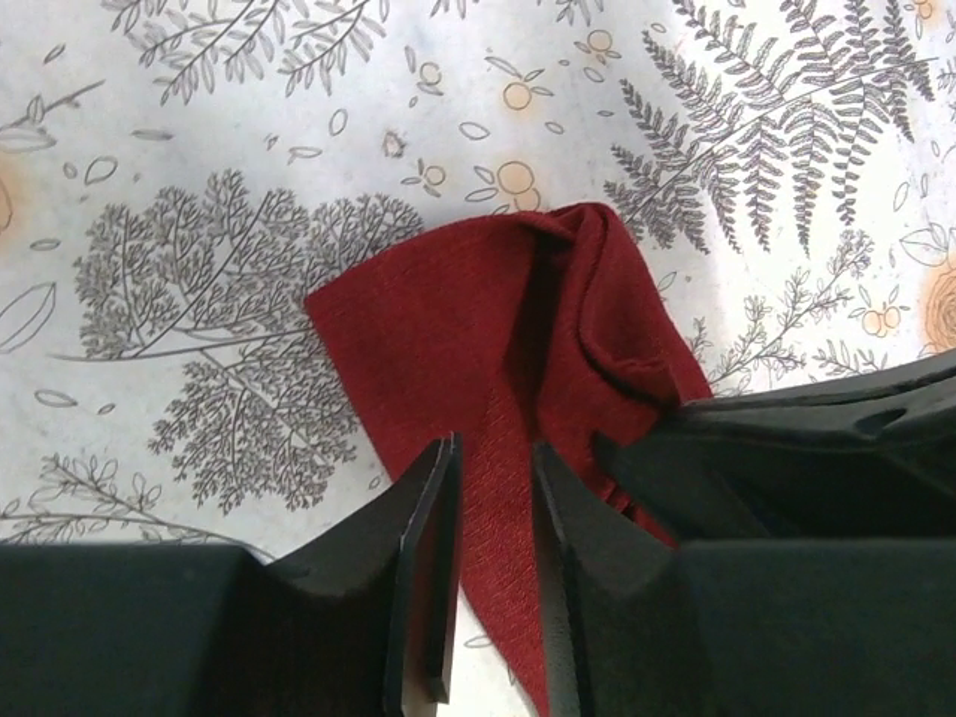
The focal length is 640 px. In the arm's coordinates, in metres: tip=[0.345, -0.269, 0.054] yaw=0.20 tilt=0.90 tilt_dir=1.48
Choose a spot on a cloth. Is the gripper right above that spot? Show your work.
Cloth: at (496, 329)
Spot straight below the gripper: (459, 431)
Error right in the picture ≈ 0.010 m
Error up in the picture ≈ 0.028 m
Picture right, in the arm's axes = (cos(yaw), sin(yaw)) = (cos(0.20), sin(0.20)) = (0.980, 0.199)
Picture up, in the arm's axes = (-sin(yaw), cos(yaw)) = (-0.199, 0.980)
Move = error right × picture right + error up × picture up = 0.010 × (0.980, 0.199) + 0.028 × (-0.199, 0.980) = (0.004, 0.029) m
New position = tip + move = (0.345, -0.269) + (0.004, 0.029) = (0.349, -0.240) m
Length of the move = √(0.004² + 0.029²) = 0.029 m
Lined up (within 0.02 m)? 0.029 ≥ 0.02, so no
